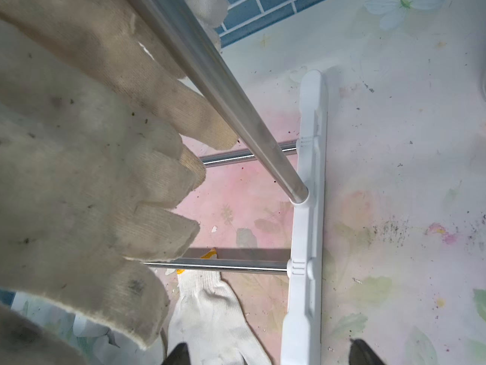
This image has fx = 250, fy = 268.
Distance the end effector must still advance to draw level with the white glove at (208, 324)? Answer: 18.1 cm more.
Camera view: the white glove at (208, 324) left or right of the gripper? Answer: Pretty sure it's left.
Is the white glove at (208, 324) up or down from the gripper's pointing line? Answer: Move the gripper down.
